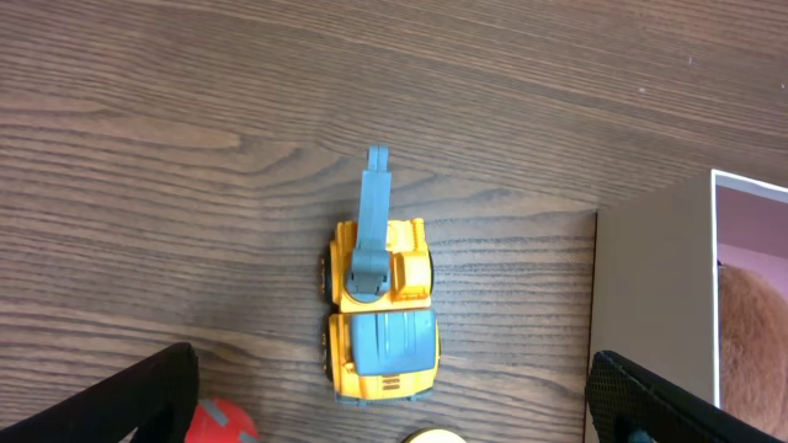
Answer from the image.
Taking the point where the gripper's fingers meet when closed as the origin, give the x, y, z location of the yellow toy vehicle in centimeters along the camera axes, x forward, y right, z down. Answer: (8.7, -0.6, 2.0)
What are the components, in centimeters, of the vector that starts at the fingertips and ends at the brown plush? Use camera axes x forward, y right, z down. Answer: (11.3, 18.9, 1.1)
